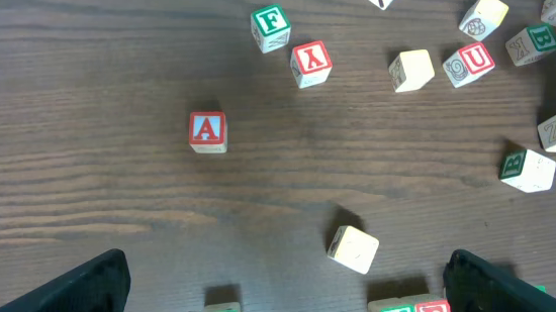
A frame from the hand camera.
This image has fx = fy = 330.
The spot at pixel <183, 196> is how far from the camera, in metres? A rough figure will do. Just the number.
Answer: 0.30
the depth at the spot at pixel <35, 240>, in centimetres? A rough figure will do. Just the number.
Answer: 28
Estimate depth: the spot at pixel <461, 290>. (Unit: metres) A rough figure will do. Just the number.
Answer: 0.08
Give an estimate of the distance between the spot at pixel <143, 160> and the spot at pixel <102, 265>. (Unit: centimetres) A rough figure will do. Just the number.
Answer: 24
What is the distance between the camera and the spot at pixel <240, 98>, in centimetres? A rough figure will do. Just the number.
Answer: 33
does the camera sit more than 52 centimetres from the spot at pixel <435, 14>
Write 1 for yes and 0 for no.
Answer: 0
